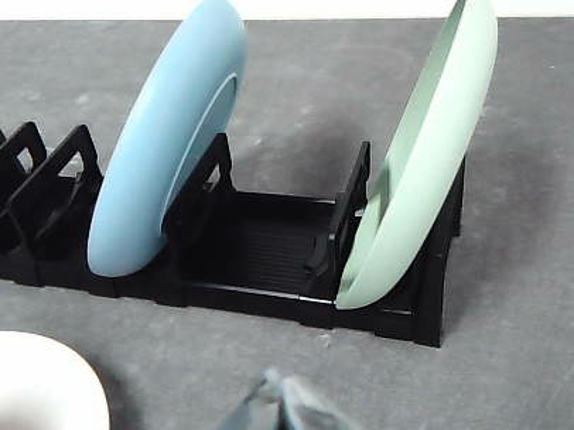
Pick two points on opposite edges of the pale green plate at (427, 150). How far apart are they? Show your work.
True size ≈ 16.6 cm
Edge pixels: (361, 306), (488, 4)
Size in the image = √((488 − 361)² + (306 − 4)²) = 328 px
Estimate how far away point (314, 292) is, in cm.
41.6
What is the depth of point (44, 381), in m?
0.402
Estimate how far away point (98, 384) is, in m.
0.383
